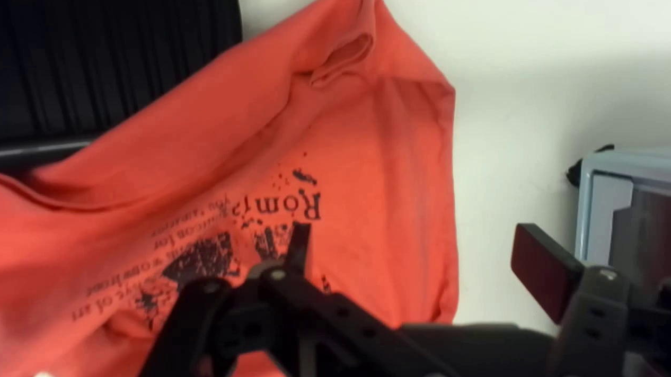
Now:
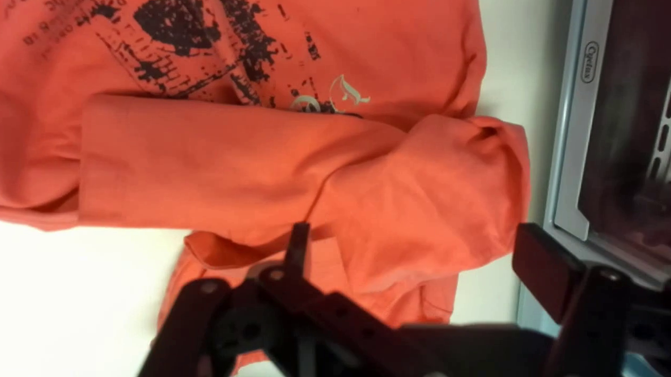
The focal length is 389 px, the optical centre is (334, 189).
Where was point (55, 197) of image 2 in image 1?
out of view
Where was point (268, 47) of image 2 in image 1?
hidden
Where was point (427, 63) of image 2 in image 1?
[441, 314]
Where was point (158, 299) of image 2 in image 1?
out of view
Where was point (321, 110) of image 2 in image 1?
hidden
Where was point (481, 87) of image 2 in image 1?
hidden
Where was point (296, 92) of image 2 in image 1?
hidden
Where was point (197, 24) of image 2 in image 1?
hidden
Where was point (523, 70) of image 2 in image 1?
[528, 315]
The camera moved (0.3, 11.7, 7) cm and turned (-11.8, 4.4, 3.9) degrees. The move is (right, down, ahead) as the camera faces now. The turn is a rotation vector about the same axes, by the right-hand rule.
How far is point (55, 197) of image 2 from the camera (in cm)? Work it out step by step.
Same point in image 1: out of view, so can't triangulate
Depth ≈ 21.8 cm
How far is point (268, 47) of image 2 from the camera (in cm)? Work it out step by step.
Same point in image 1: hidden, so can't triangulate
Depth ≈ 23.7 cm
